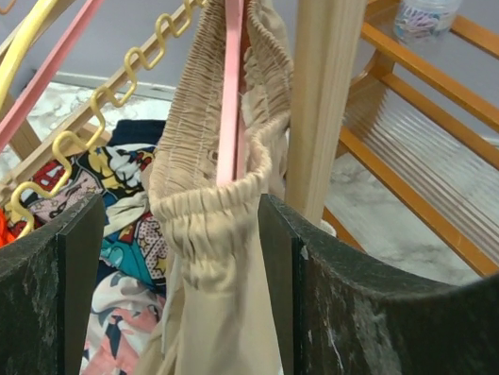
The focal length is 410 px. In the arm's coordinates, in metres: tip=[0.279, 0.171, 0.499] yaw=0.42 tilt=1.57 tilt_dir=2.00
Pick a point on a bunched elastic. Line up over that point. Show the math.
Bunched elastic: at (179, 210)
Going straight down, the gripper lands at: (190, 223)
Offset right in the picture ≈ -0.004 m
Offset up in the picture ≈ 0.007 m
Picture right, in the arm's axes = (cos(yaw), sin(yaw)) = (cos(0.42), sin(0.42)) = (0.913, 0.408)
Picture up, in the arm's axes = (-sin(yaw), cos(yaw)) = (-0.408, 0.913)
Move = offset right × picture right + offset up × picture up = -0.004 × (0.913, 0.408) + 0.007 × (-0.408, 0.913) = (-0.007, 0.005) m
New position = tip + move = (0.279, 0.171) + (-0.007, 0.005) = (0.272, 0.176) m
Length of the move = √((-0.007)² + 0.005²) = 0.009 m
Already lined up (within 0.02 m)? 0.009 < 0.02, so yes
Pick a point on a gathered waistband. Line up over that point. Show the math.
Gathered waistband: at (216, 233)
Going straight down, the gripper lands at: (190, 223)
Offset right in the picture ≈ 0.010 m
Offset up in the picture ≈ -0.005 m
Picture right, in the arm's axes = (cos(yaw), sin(yaw)) = (cos(0.42), sin(0.42)) = (0.913, 0.408)
Picture up, in the arm's axes = (-sin(yaw), cos(yaw)) = (-0.408, 0.913)
Move = offset right × picture right + offset up × picture up = 0.010 × (0.913, 0.408) + (-0.005) × (-0.408, 0.913) = (0.011, 0.000) m
New position = tip + move = (0.279, 0.171) + (0.011, 0.000) = (0.290, 0.171) m
Length of the move = √(0.011² + 0.000²) = 0.011 m
Already lined up (within 0.02 m)? 0.011 < 0.02, so yes
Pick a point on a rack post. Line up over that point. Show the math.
Rack post: at (332, 64)
Going straight down, the gripper lands at: (190, 223)
Offset right in the picture ≈ 0.068 m
Offset up in the picture ≈ 0.075 m
Picture right, in the arm's axes = (cos(yaw), sin(yaw)) = (cos(0.42), sin(0.42)) = (0.913, 0.408)
Picture up, in the arm's axes = (-sin(yaw), cos(yaw)) = (-0.408, 0.913)
Move = offset right × picture right + offset up × picture up = 0.068 × (0.913, 0.408) + 0.075 × (-0.408, 0.913) = (0.031, 0.096) m
New position = tip + move = (0.279, 0.171) + (0.031, 0.096) = (0.310, 0.267) m
Length of the move = √(0.031² + 0.096²) = 0.101 m
Already lined up (within 0.02 m)? 0.101 ≥ 0.02, so no
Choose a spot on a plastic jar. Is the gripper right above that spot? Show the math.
Plastic jar: at (428, 4)
Going straight down, the gripper lands at: (190, 223)
Offset right in the picture ≈ 0.231 m
Offset up in the picture ≈ 0.314 m
Picture right, in the arm's axes = (cos(yaw), sin(yaw)) = (cos(0.42), sin(0.42)) = (0.913, 0.408)
Picture up, in the arm's axes = (-sin(yaw), cos(yaw)) = (-0.408, 0.913)
Move = offset right × picture right + offset up × picture up = 0.231 × (0.913, 0.408) + 0.314 × (-0.408, 0.913) = (0.083, 0.381) m
New position = tip + move = (0.279, 0.171) + (0.083, 0.381) = (0.362, 0.552) m
Length of the move = √(0.083² + 0.381²) = 0.390 m
Lined up (within 0.02 m)? 0.390 ≥ 0.02, so no
